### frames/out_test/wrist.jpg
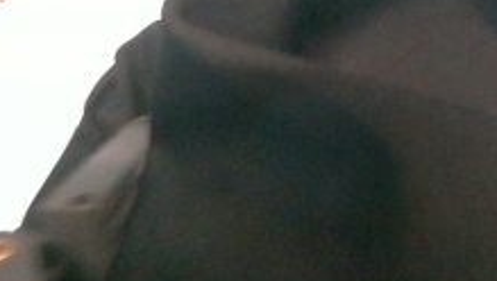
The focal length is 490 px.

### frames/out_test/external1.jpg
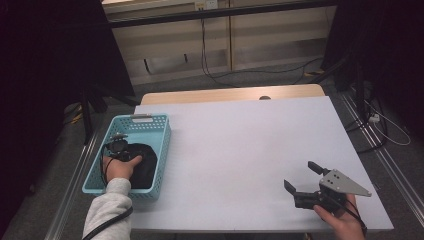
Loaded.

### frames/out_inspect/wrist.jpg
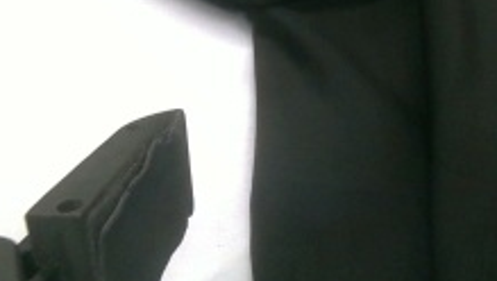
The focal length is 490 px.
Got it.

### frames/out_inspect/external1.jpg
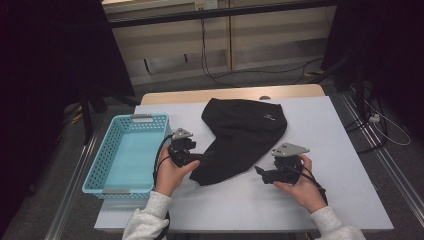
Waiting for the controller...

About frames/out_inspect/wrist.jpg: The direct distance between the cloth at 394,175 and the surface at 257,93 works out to 5.7 cm.
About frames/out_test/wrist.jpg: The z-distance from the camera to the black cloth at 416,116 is 7.8 cm.
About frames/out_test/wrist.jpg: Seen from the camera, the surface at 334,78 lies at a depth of 8.1 cm.
